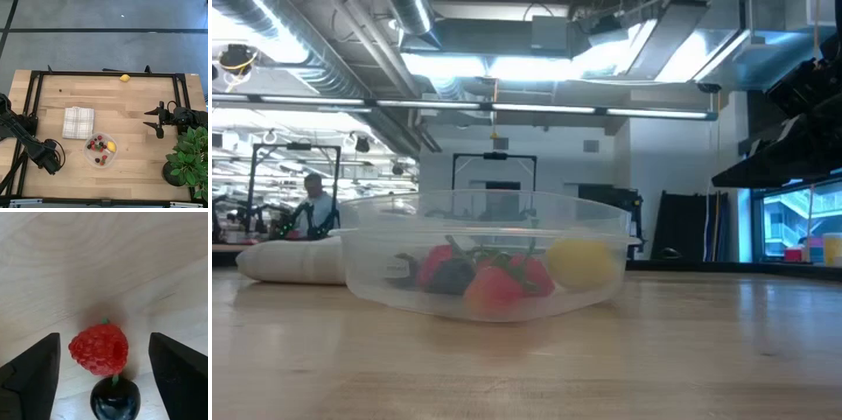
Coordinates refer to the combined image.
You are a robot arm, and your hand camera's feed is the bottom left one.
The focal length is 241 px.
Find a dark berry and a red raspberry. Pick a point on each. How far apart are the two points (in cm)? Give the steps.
Dark berry: at (115, 401), depth ≈ 11.7 cm
Red raspberry: at (98, 348), depth ≈ 10.3 cm
Offset in the image plane ≈ 3.0 cm
Depth offset = 11.7 - 10.3 = 1.4 cm
Total distance = sqrt(offset in the image plane^2 + depth offset^2) = sqrt(3.0^2 + 1.4^2) = 3.3 cm
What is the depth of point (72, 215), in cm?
9.6
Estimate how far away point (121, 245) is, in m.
0.099
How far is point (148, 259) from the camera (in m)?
0.100
